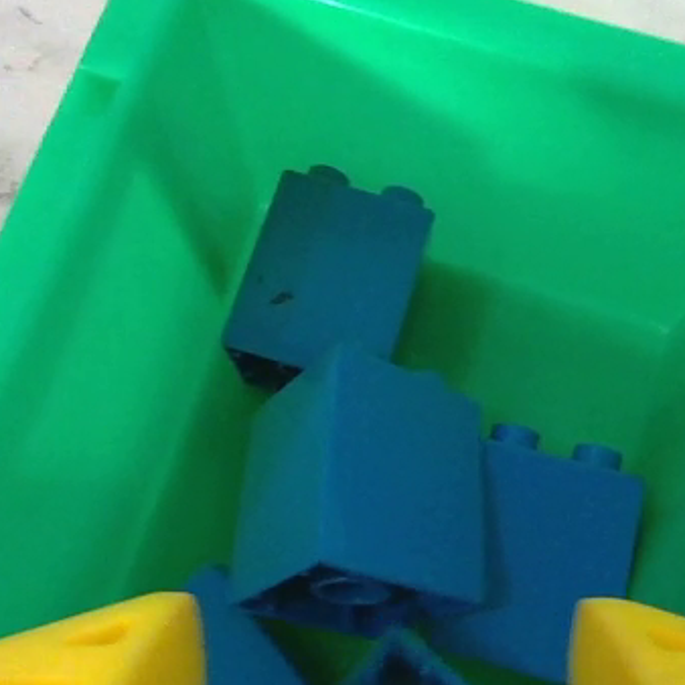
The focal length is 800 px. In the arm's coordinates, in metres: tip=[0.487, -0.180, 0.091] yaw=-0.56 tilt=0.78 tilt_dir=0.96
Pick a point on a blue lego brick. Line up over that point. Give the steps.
Blue lego brick: pixel (335, 260)
Going straight down, the gripper lands at: (379, 628)
Offset right in the picture ≈ -0.008 m
Offset up in the picture ≈ 0.068 m
Picture right, in the arm's axes = (cos(yaw), sin(yaw)) = (cos(-0.56), sin(-0.56)) = (0.847, -0.531)
Picture up, in the arm's axes = (-sin(yaw), cos(yaw)) = (0.531, 0.847)
Move = offset right × picture right + offset up × picture up = -0.008 × (0.847, -0.531) + 0.068 × (0.531, 0.847) = (0.029, 0.062) m
Target = tip + move = (0.487, -0.180) + (0.029, 0.062) = (0.516, -0.118) m
Length of the move = √(0.029² + 0.062²) = 0.068 m
Lined up to begin with (within 0.02 m)? 0.068 ≥ 0.02, so no
